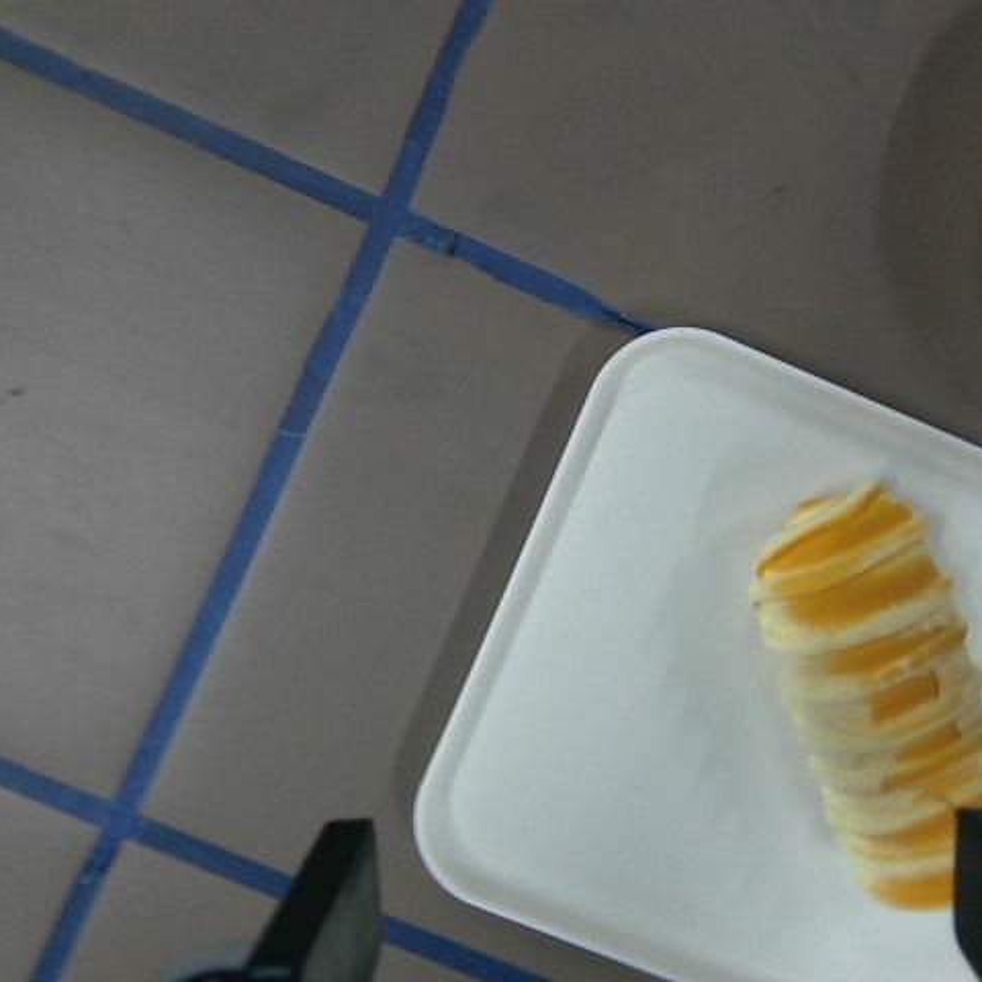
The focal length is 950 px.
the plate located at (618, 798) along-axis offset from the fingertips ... 7.2 inches
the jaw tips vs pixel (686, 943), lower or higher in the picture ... higher
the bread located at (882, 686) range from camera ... 12.2 inches
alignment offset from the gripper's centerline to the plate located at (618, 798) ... left: 0.1 inches, down: 3.0 inches
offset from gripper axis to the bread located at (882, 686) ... right: 3.3 inches, down: 0.9 inches
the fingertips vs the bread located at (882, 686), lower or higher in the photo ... lower
